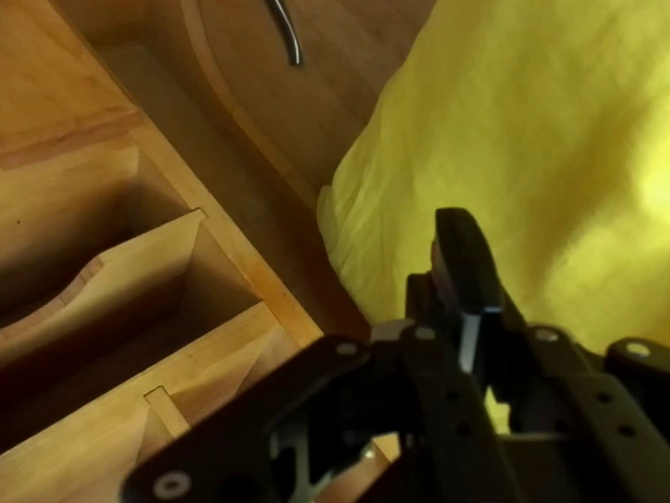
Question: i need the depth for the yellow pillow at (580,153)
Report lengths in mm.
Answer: about 194 millimetres

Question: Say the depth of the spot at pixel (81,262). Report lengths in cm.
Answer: about 41.0 centimetres

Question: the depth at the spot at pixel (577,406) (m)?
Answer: about 0.093 metres

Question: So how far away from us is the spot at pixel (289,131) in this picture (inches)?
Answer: about 19.9 inches

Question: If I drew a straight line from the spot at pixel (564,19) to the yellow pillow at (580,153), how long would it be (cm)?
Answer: about 4.6 centimetres

